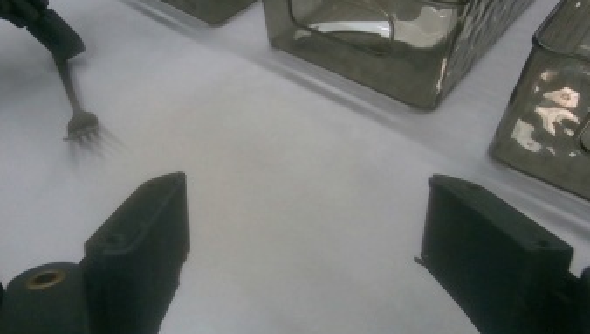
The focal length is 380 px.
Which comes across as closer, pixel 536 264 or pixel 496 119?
pixel 536 264

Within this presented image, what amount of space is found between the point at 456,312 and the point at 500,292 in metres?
0.115

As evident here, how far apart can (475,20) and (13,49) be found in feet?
1.328

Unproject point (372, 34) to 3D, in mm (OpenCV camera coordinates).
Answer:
(48, -83, 243)

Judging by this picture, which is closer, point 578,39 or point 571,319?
point 571,319

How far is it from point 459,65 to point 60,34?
0.314 meters

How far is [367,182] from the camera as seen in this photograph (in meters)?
0.227

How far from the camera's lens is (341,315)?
179 mm

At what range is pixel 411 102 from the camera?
26.0cm

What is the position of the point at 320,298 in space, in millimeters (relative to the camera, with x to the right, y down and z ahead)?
(12, 64, 185)

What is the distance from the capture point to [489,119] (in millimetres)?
252

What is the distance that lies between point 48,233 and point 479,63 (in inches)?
12.35

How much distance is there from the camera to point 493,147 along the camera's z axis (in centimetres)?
22.7

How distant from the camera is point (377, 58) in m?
0.253

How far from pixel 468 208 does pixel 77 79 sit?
33.4 centimetres

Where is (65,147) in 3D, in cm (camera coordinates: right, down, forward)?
(-16.6, -1.4, 26.4)

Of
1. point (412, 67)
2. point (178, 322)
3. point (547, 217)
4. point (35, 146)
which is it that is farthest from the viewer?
point (35, 146)

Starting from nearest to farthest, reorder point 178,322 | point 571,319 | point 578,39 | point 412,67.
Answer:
1. point 571,319
2. point 178,322
3. point 412,67
4. point 578,39

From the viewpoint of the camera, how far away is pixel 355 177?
0.754 feet

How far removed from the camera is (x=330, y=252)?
0.200 m

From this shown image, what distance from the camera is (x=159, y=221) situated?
76 mm

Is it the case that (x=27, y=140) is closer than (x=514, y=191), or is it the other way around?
(x=514, y=191)

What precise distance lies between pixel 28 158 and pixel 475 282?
11.51 inches
